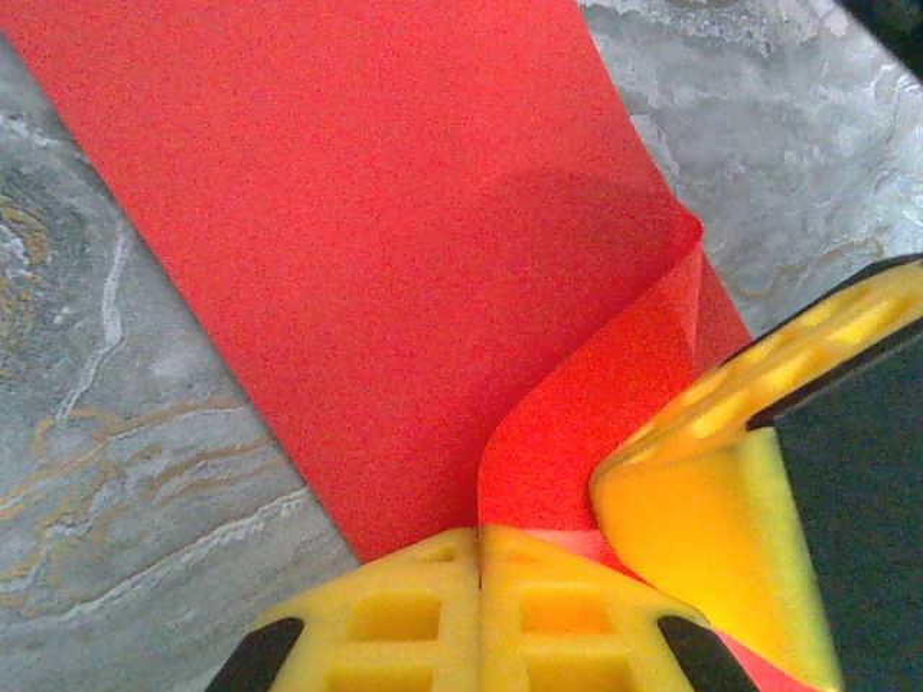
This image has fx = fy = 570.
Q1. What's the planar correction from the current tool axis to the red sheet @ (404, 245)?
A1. left by 13 mm, up by 45 mm

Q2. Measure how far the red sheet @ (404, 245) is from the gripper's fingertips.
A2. around 54 mm

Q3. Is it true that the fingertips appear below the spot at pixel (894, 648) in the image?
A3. no

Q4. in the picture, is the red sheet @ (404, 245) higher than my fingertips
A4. yes

